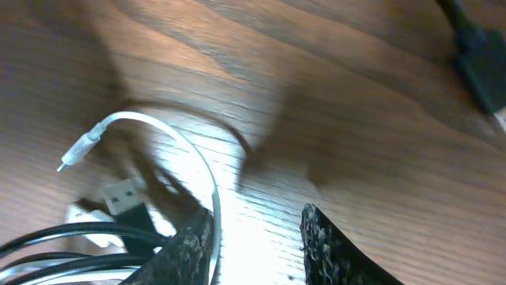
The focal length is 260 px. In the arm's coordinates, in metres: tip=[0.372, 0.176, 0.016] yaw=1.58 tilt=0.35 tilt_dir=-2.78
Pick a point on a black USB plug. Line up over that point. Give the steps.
Black USB plug: pixel (123, 201)
Spot straight below the gripper: (256, 212)
Gap right in the image ≈ -0.066 m
Gap up in the image ≈ 0.001 m
Image right, in the arm's axes = (cos(yaw), sin(yaw)) = (cos(1.58), sin(1.58)) = (-0.009, 1.000)
Image up, in the arm's axes = (-sin(yaw), cos(yaw)) = (-1.000, -0.009)
Move = gap right × image right + gap up × image up = -0.066 × (-0.009, 1.000) + 0.001 × (-1.000, -0.009) = (0.000, -0.066) m
New position = tip + move = (0.372, 0.176) + (0.000, -0.066) = (0.372, 0.110) m
Length of the move = √(0.000² + (-0.066)²) = 0.066 m
Lined up already (within 0.02 m)? 0.066 ≥ 0.02, so no
